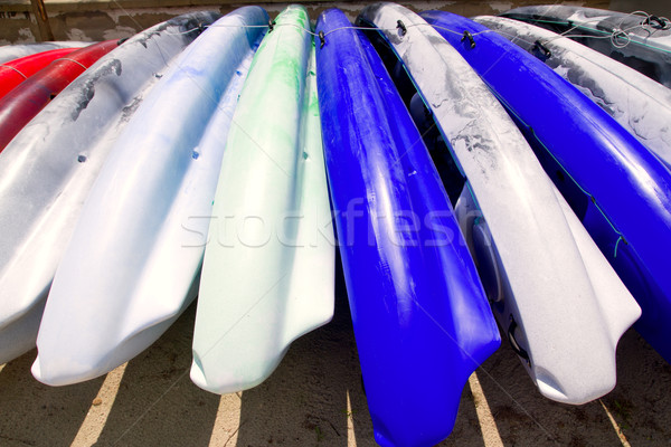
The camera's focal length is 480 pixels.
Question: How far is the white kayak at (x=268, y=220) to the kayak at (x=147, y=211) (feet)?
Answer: 2.4

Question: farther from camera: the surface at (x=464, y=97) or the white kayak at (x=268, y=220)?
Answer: surface at (x=464, y=97)

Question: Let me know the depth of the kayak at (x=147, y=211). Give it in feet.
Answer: 9.1

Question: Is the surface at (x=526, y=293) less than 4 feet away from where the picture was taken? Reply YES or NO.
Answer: NO.

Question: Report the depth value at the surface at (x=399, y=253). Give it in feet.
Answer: 8.1

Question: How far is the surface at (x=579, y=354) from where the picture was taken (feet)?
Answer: 7.8

